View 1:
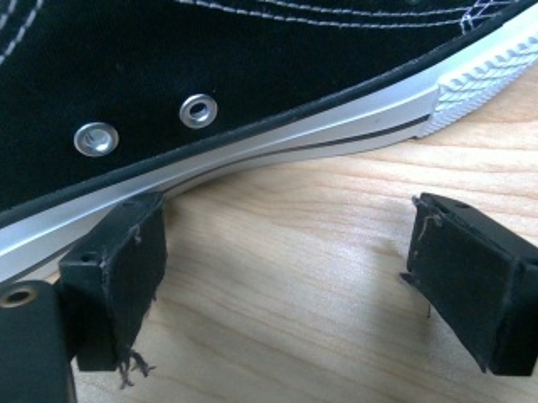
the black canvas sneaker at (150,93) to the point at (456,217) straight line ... 68 millimetres
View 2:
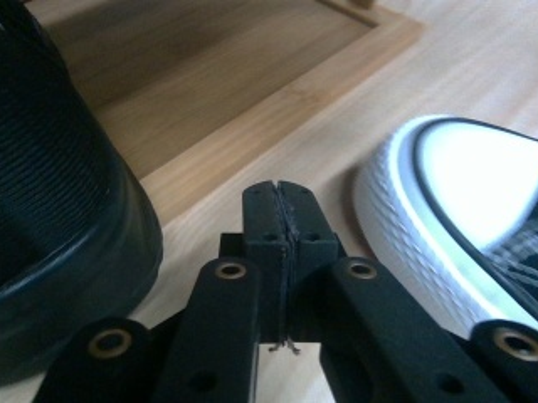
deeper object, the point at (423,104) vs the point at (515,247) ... the point at (423,104)
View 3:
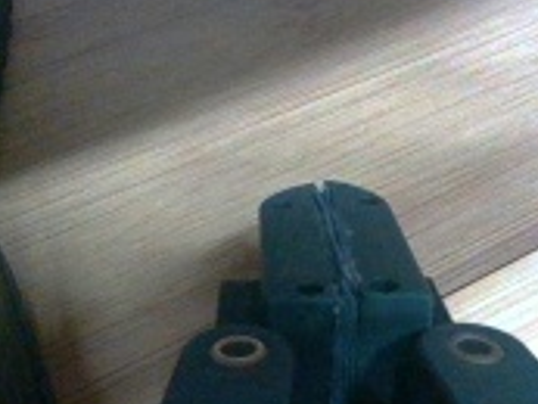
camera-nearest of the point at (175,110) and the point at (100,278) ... the point at (100,278)
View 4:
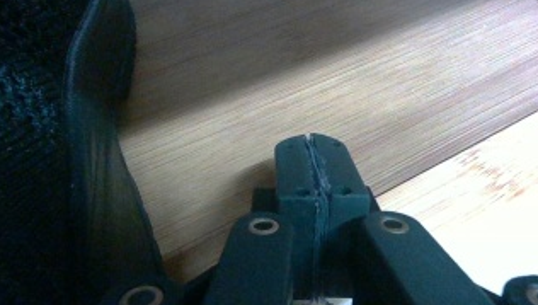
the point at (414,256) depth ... 62 millimetres
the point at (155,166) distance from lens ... 123 millimetres
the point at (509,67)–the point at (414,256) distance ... 117 millimetres
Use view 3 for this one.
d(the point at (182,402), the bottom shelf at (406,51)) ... 107 millimetres
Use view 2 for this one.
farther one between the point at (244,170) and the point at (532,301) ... the point at (244,170)
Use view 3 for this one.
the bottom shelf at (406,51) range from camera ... 149 millimetres
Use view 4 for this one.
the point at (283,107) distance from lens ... 135 millimetres
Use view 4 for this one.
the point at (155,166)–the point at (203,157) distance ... 16 millimetres
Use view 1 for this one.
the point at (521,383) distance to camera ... 83 millimetres
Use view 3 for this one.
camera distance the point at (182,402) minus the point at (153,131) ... -73 millimetres
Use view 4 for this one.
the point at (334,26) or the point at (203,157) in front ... the point at (203,157)
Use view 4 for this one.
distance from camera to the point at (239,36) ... 157 millimetres
